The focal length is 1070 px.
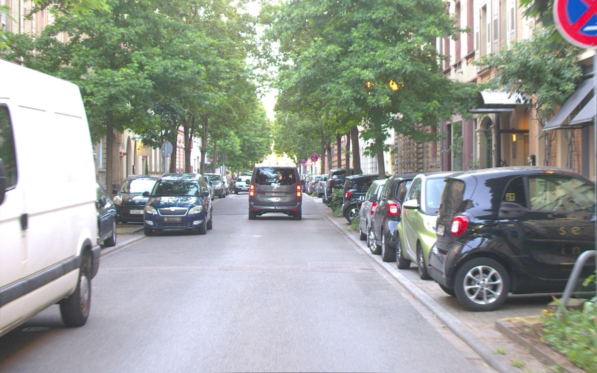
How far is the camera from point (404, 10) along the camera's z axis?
1092 inches

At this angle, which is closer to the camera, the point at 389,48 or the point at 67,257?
the point at 67,257

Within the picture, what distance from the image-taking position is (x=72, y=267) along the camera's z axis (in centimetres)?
968

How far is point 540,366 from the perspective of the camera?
334 inches

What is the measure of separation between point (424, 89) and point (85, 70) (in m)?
9.16

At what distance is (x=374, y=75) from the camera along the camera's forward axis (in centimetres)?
2646

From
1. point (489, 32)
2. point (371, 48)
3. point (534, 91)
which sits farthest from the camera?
point (489, 32)

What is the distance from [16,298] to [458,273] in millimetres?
5366

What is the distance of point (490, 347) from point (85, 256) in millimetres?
3925

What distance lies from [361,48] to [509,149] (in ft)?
17.3

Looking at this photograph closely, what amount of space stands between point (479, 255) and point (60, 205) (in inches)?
180

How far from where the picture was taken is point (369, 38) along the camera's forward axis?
27427 mm

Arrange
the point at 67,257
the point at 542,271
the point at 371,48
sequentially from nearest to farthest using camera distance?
the point at 67,257, the point at 542,271, the point at 371,48

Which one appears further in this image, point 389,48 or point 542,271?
point 389,48

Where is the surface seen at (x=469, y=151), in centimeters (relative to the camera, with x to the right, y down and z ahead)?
(620, -112, 3810)

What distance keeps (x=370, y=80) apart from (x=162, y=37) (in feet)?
19.3

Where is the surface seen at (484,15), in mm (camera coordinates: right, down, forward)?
(6316, -5573, 35802)

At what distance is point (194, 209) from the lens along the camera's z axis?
90.0 ft

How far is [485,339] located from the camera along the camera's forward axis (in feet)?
32.4

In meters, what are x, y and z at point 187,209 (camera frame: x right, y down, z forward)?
(-2.80, 0.69, 27.46)

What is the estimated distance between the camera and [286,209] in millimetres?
36269

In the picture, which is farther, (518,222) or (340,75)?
(340,75)

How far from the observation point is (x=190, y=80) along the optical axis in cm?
2799
